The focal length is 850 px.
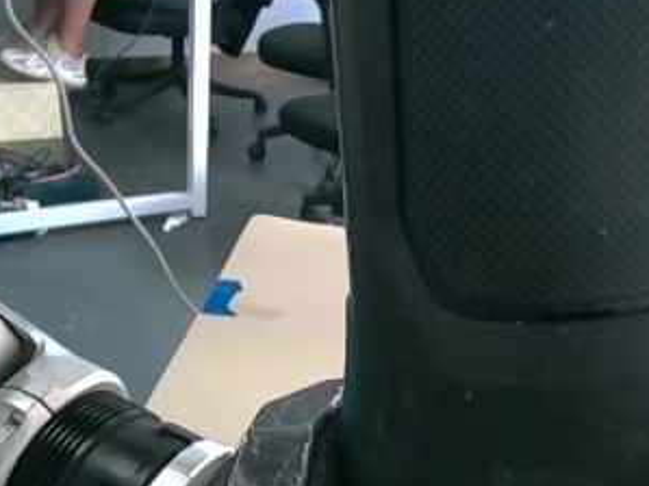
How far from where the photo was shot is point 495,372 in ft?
0.214

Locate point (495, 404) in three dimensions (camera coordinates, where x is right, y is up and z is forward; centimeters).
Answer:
(1.4, -1.3, 6.6)

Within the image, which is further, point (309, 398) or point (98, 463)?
point (98, 463)

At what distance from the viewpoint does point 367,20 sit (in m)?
0.065

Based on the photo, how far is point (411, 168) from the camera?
0.065 m

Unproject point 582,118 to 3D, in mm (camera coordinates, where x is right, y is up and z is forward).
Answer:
(19, 9, 61)

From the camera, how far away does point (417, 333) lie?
0.221 ft

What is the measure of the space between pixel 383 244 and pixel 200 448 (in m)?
0.211

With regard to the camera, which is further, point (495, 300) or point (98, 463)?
point (98, 463)

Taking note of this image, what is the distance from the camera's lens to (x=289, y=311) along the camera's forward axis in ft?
1.696

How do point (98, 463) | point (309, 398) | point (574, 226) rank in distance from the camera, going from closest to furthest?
point (574, 226)
point (309, 398)
point (98, 463)

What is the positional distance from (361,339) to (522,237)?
1.7 centimetres

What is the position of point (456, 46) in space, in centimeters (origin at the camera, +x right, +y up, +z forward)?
(1.0, 1.4, 6.2)

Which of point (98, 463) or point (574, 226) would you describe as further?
point (98, 463)

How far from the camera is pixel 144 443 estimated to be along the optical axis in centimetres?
26.4

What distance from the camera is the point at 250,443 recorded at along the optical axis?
78mm

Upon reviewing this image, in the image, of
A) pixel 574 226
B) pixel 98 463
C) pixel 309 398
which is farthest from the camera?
pixel 98 463

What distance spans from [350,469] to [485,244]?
0.026 meters

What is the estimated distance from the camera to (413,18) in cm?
6.3

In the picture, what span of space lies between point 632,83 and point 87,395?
0.245 metres

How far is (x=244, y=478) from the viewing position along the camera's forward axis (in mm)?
73
